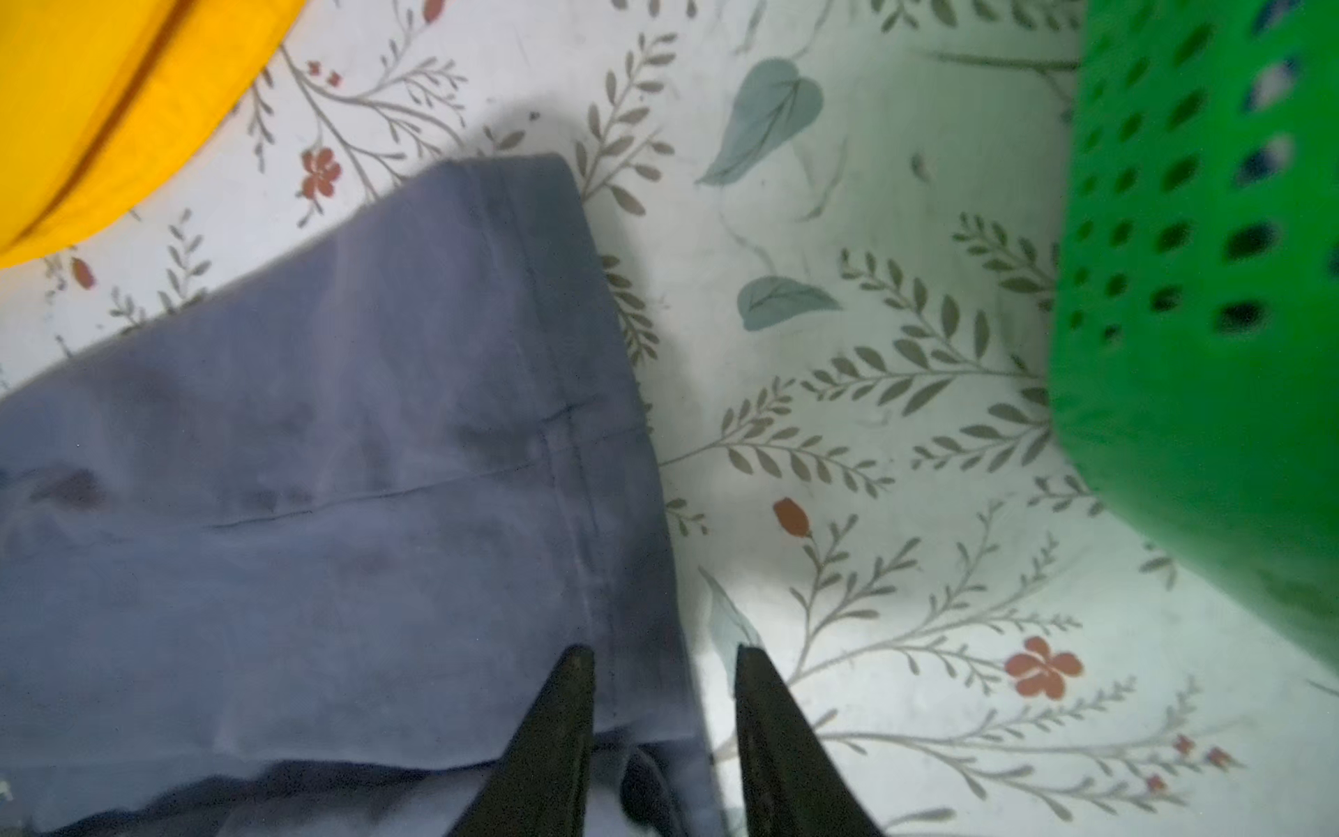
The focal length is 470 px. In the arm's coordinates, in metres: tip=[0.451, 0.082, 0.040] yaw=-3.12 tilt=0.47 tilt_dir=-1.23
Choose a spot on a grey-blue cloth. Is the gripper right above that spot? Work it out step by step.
Grey-blue cloth: at (332, 489)
Going straight down, the gripper lands at: (678, 633)
Offset right in the picture ≈ -0.083 m
Offset up in the picture ≈ 0.032 m
Picture right, in the arm's axes = (cos(yaw), sin(yaw)) = (cos(-3.12), sin(-3.12)) = (-1.000, -0.022)
Picture up, in the arm's axes = (-sin(yaw), cos(yaw)) = (0.022, -1.000)
Move = offset right × picture right + offset up × picture up = -0.083 × (-1.000, -0.022) + 0.032 × (0.022, -1.000) = (0.084, -0.030) m
Target = tip + move = (0.451, 0.082) + (0.084, -0.030) = (0.535, 0.052) m
Length of the move = √(0.084² + (-0.030)²) = 0.089 m
Lined up (within 0.02 m)? 0.089 ≥ 0.02, so no
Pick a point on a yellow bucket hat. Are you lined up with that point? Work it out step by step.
Yellow bucket hat: at (123, 77)
Going straight down, the gripper lands at: (678, 633)
Offset right in the picture ≈ -0.147 m
Offset up in the picture ≈ 0.131 m
Picture right, in the arm's axes = (cos(yaw), sin(yaw)) = (cos(-3.12), sin(-3.12)) = (-1.000, -0.022)
Picture up, in the arm's axes = (-sin(yaw), cos(yaw)) = (0.022, -1.000)
Move = offset right × picture right + offset up × picture up = -0.147 × (-1.000, -0.022) + 0.131 × (0.022, -1.000) = (0.150, -0.128) m
Target = tip + move = (0.451, 0.082) + (0.150, -0.128) = (0.601, -0.046) m
Length of the move = √(0.150² + (-0.128)²) = 0.197 m
Lined up (within 0.02 m)? 0.197 ≥ 0.02, so no
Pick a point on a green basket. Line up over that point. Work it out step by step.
Green basket: at (1197, 312)
Going straight down, the gripper lands at: (678, 633)
Offset right in the picture ≈ 0.066 m
Offset up in the picture ≈ 0.063 m
Picture right, in the arm's axes = (cos(yaw), sin(yaw)) = (cos(-3.12), sin(-3.12)) = (-1.000, -0.022)
Picture up, in the arm's axes = (-sin(yaw), cos(yaw)) = (0.022, -1.000)
Move = offset right × picture right + offset up × picture up = 0.066 × (-1.000, -0.022) + 0.063 × (0.022, -1.000) = (-0.065, -0.064) m
Target = tip + move = (0.451, 0.082) + (-0.065, -0.064) = (0.386, 0.018) m
Length of the move = √((-0.065)² + (-0.064)²) = 0.091 m
Lined up already (within 0.02 m)? 0.091 ≥ 0.02, so no
